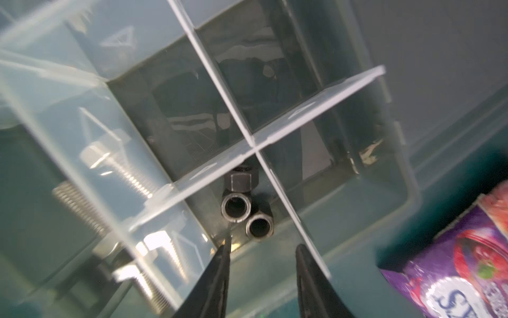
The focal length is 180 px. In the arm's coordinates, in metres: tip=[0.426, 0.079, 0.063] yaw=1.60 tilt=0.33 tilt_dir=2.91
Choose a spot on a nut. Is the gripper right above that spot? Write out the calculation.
Nut: at (242, 178)
Going straight down, the gripper lands at: (254, 221)
Gap right in the picture ≈ -0.008 m
Gap up in the picture ≈ 0.033 m
Picture right, in the arm's axes = (cos(yaw), sin(yaw)) = (cos(1.60), sin(1.60)) = (-0.029, 1.000)
Picture up, in the arm's axes = (-sin(yaw), cos(yaw)) = (-1.000, -0.029)
Move = gap right × picture right + gap up × picture up = -0.008 × (-0.029, 1.000) + 0.033 × (-1.000, -0.029) = (-0.033, -0.009) m
Target = tip + move = (0.426, 0.079) + (-0.033, -0.009) = (0.393, 0.070) m
Length of the move = √((-0.033)² + (-0.009)²) = 0.034 m
Lined up (within 0.02 m)? 0.034 ≥ 0.02, so no
